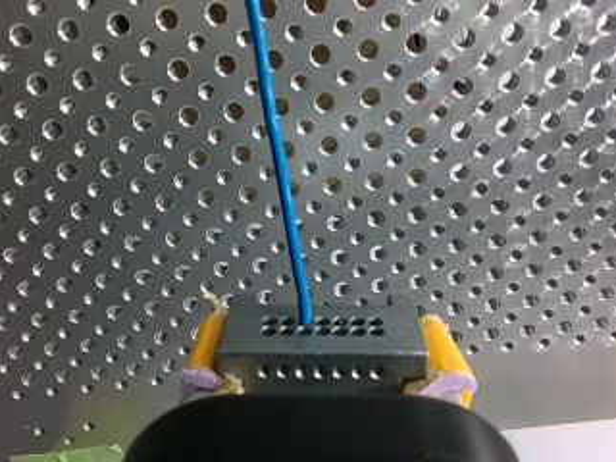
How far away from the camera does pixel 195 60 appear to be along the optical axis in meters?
0.24

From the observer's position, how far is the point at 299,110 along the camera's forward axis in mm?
253

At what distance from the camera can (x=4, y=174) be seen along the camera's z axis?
26.5 cm

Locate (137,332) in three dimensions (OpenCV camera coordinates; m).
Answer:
(-0.091, 0.054, 0.309)

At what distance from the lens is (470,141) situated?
0.857ft

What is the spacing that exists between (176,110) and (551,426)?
0.29m

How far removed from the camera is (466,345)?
1.040ft

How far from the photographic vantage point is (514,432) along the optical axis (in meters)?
0.35

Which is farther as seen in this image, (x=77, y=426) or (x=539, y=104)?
(x=77, y=426)

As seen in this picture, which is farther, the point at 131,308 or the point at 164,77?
the point at 131,308

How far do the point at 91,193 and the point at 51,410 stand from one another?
14.5cm

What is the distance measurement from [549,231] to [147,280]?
0.20m

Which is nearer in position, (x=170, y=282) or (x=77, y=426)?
(x=170, y=282)

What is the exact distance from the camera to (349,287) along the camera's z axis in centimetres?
30.0

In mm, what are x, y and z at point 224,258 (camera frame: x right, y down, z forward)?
(-42, 14, 288)

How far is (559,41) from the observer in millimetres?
242

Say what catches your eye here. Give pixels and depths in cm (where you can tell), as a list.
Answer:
- black connector [324, 359]: 11.3 cm
- thin blue cable [285, 174]
- perforated tabletop [530, 145]: 26.4 cm

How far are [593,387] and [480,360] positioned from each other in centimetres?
7.3
